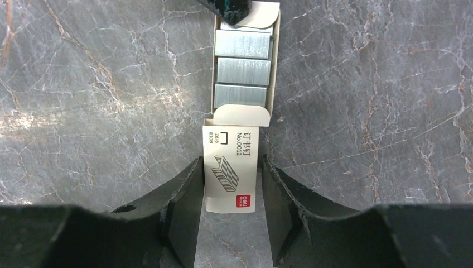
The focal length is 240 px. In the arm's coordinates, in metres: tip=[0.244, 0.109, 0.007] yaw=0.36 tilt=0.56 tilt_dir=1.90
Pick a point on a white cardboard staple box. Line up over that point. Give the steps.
White cardboard staple box: at (230, 131)
Spot straight below the gripper: (232, 161)
Error right in the picture ≈ -0.002 m
Error up in the picture ≈ 0.024 m
Picture right, in the arm's axes = (cos(yaw), sin(yaw)) = (cos(0.36), sin(0.36)) = (0.936, 0.352)
Picture up, in the arm's axes = (-sin(yaw), cos(yaw)) = (-0.352, 0.936)
Move = error right * picture right + error up * picture up = -0.002 * (0.936, 0.352) + 0.024 * (-0.352, 0.936) = (-0.010, 0.022) m
New position = tip + move = (0.244, 0.109) + (-0.010, 0.022) = (0.234, 0.131) m
Distance to move = sqrt((-0.010)^2 + 0.022^2) = 0.024 m
Already lined up (within 0.02 m)? 0.024 >= 0.02, so no
